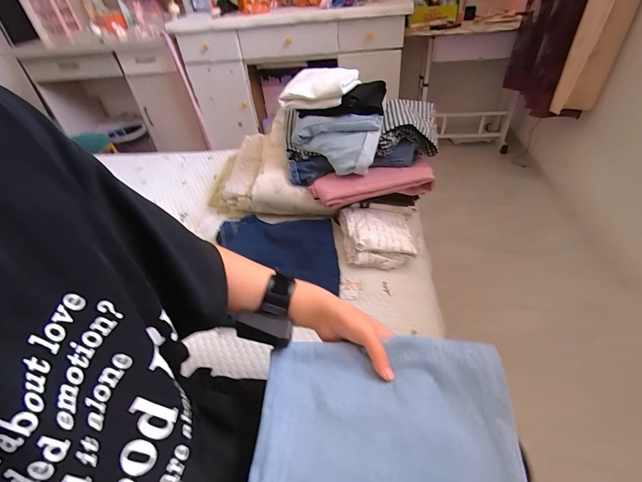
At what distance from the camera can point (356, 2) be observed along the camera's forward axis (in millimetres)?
1482

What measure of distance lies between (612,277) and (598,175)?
18.73 inches

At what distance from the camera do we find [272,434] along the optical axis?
34.9 centimetres

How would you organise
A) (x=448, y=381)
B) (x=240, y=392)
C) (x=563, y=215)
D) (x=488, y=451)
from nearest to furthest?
(x=488, y=451), (x=448, y=381), (x=240, y=392), (x=563, y=215)

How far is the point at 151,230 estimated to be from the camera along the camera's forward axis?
31.8 centimetres

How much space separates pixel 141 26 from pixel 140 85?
12.86 inches

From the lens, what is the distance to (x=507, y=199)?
162.6cm

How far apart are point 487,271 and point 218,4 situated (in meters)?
1.84

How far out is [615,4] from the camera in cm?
125.8

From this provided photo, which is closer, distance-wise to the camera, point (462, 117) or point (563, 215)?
point (563, 215)

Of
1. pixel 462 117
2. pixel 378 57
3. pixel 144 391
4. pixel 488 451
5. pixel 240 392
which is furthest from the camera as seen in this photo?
pixel 462 117

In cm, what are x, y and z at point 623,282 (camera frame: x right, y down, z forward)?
(106.0, 14.4, 115.6)

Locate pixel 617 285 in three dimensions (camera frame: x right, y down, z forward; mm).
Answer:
(1042, 157, 1160)

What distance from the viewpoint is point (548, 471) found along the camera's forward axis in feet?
2.64

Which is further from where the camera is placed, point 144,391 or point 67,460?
point 144,391

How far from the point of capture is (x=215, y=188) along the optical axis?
90.1cm

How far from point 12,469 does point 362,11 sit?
1.77 metres

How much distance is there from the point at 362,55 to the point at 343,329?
1.53 metres

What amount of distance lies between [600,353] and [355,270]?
898 millimetres

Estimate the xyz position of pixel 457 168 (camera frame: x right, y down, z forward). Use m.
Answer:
(0.726, -0.385, 1.756)

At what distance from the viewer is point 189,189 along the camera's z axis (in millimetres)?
1033

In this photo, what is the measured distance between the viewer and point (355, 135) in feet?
2.39

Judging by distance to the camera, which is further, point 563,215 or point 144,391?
point 563,215
